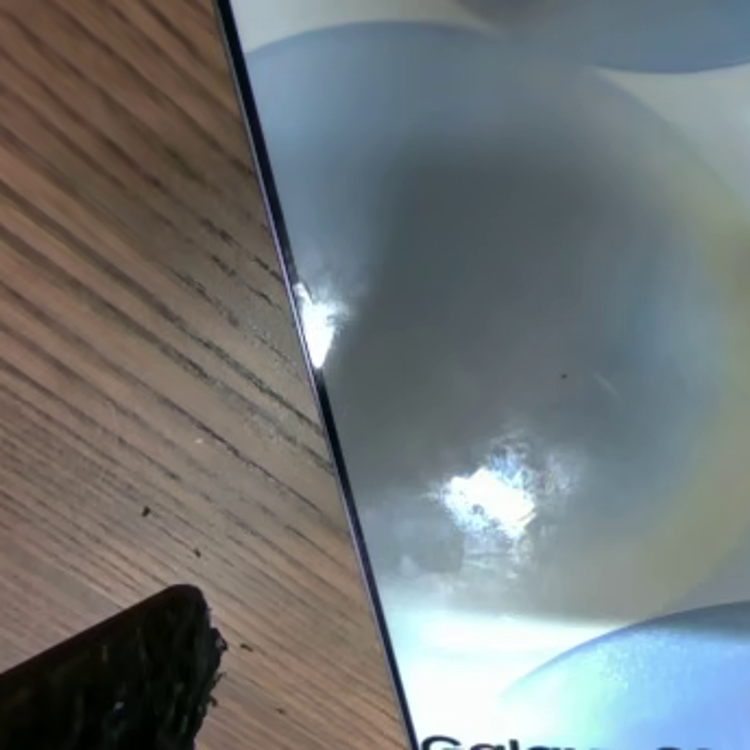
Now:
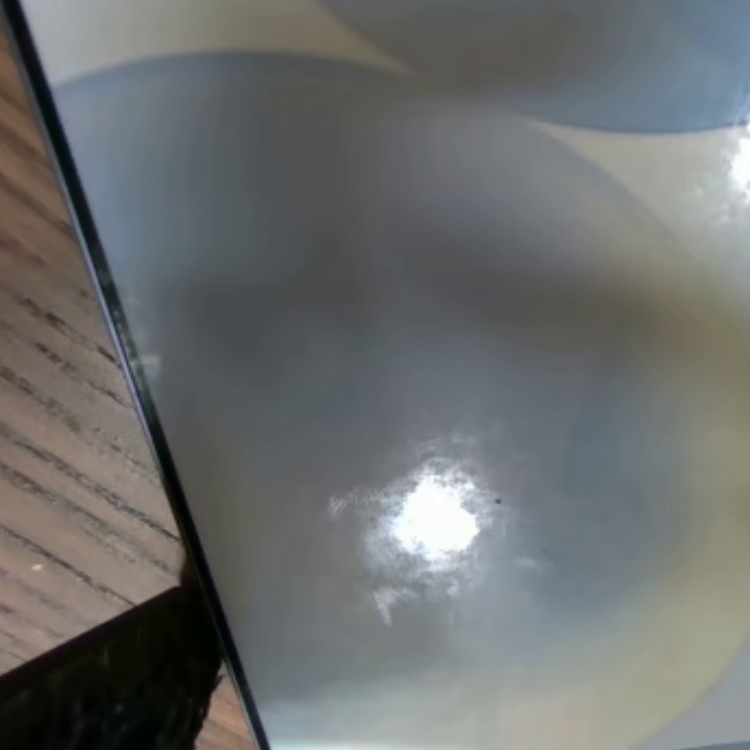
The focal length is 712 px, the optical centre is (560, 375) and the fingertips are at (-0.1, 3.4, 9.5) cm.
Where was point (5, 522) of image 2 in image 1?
[178, 402]
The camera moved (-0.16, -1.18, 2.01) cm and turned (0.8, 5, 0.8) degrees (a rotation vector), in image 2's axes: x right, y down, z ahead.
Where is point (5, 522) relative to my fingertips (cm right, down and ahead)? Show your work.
In image 1: (178, 402)
Lens distortion: small
With the camera's turn undone = (178, 402) rotated by (-0.8, -5, -0.8) degrees = (94, 420)
Disparity in y = 420 - 522 = -102 px
Pixels from centre = 420 - 375 = 45 px
Depth = (focal length * move down - pixels from centre * move ahead) / disparity = (712 * (-1.18) - 45 * 2.01) / (-102) = (-840.16 - 90.45) / (-102) = -930.61 / (-102) = 9.1 cm
Right of the camera = (x - centre x) * depth / focal length = (5 - 560) * 9.1 / 712 = -7.1 cm
Down from the camera = (y - centre y) * depth / focal length = (522 - 375) * 9.1 / 712 = 1.9 cm
From the fingertips = (right, down, depth) - fingertips = (-7.1, 1.9, 9.1) - (-0.1, 3.4, 9.5) = (-7.0, -1.5, -0.4) cm
Between the fingers? no
